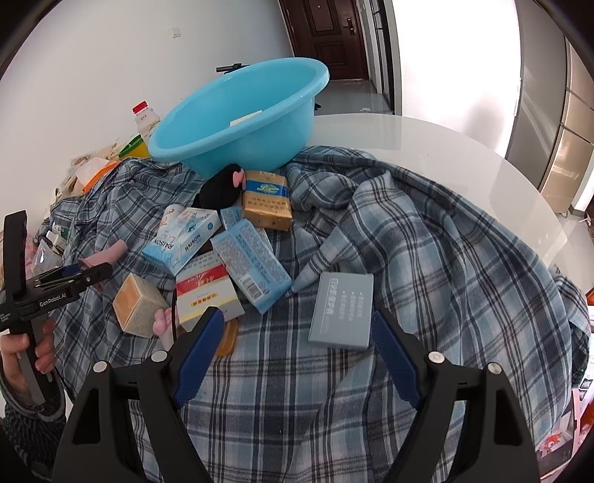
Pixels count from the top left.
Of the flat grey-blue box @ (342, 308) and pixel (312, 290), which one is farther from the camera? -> pixel (312, 290)
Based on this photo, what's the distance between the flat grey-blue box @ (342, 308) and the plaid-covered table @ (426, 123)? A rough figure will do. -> 45 cm
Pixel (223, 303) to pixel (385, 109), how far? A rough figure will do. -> 277 cm
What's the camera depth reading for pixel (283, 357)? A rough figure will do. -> 18 cm
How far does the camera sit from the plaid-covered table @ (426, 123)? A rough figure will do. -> 38 cm
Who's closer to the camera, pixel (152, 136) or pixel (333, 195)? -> pixel (333, 195)
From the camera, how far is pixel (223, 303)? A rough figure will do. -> 18 cm
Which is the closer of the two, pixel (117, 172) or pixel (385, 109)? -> pixel (117, 172)
